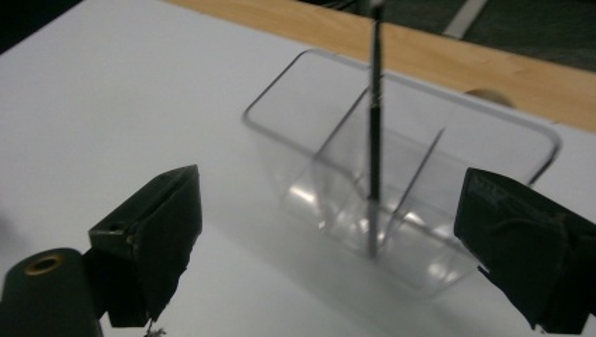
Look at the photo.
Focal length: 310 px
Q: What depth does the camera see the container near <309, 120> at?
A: 19.9 centimeters
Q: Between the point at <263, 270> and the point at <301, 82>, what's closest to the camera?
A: the point at <301, 82>
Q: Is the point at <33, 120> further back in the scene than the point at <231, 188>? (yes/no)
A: yes
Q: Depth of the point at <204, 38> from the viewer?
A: 36.5 centimeters
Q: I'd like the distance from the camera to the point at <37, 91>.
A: 34.7 centimeters
